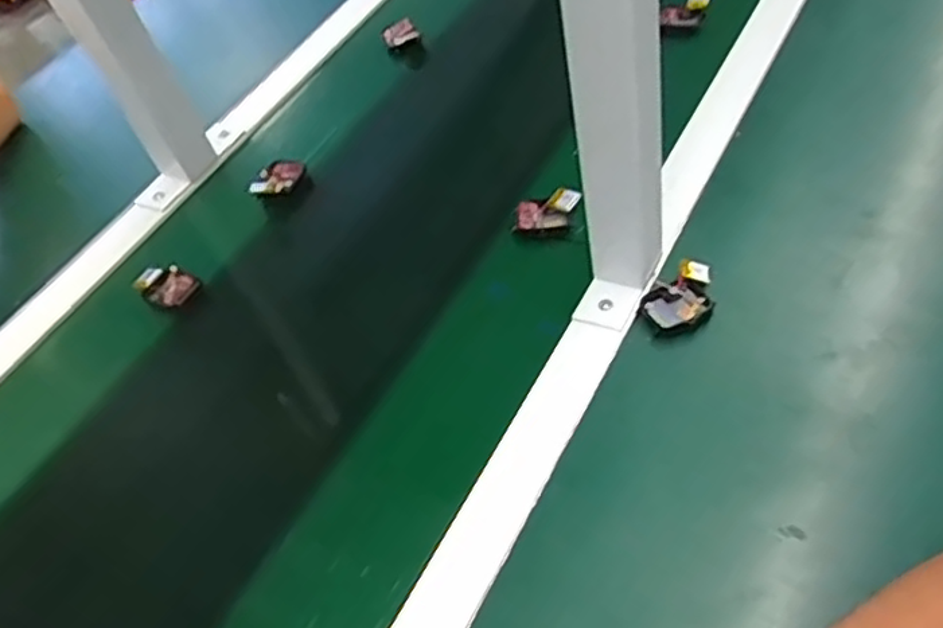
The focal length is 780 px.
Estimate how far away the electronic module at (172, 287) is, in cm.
63.2
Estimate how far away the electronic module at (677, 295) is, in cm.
54.7
